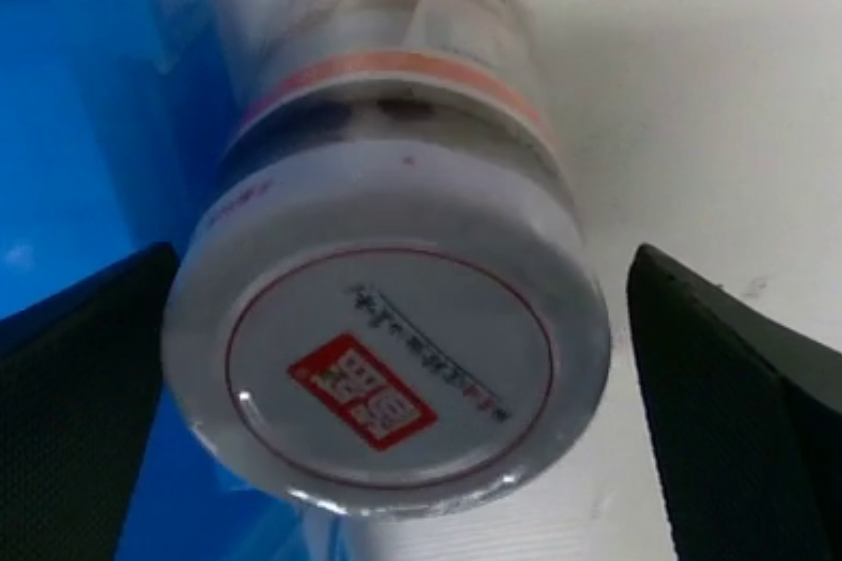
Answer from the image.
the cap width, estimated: 59 millimeters
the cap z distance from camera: 111 millimeters
